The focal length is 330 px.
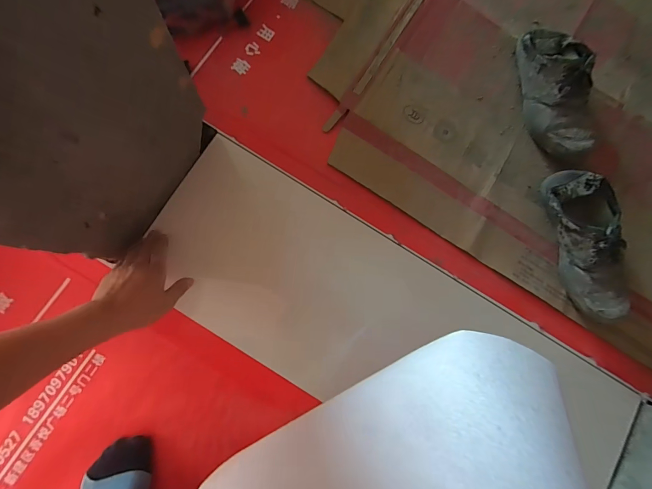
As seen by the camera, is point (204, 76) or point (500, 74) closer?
point (204, 76)

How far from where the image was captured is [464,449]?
0.274 meters

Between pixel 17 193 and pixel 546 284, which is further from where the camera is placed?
pixel 546 284

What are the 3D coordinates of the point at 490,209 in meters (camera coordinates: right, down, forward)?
(0.296, -0.062, 0.585)

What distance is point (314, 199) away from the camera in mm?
578

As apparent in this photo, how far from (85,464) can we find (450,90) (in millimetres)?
864

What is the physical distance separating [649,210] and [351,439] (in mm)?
756

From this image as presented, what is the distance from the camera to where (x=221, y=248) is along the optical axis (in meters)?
0.573

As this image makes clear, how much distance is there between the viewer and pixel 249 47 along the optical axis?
0.591 m

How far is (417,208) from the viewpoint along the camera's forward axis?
570mm

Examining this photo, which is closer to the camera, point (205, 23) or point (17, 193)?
point (17, 193)

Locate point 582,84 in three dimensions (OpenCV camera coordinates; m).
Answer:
(0.438, -0.272, 0.556)

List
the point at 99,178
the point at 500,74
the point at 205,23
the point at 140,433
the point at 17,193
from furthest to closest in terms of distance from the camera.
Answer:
the point at 500,74
the point at 205,23
the point at 140,433
the point at 99,178
the point at 17,193

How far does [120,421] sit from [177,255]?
0.262 m

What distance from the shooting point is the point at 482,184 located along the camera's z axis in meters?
0.598

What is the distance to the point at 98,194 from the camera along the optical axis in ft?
1.286

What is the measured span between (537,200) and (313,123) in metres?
0.433

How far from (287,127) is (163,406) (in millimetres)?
498

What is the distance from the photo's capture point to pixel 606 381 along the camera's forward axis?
0.585 metres

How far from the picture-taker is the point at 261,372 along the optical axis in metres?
0.525

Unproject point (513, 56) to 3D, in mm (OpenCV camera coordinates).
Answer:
(365, -366, 635)

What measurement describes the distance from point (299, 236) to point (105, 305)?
30.8 centimetres

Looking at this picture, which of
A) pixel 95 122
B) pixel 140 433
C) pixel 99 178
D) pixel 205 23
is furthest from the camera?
pixel 205 23
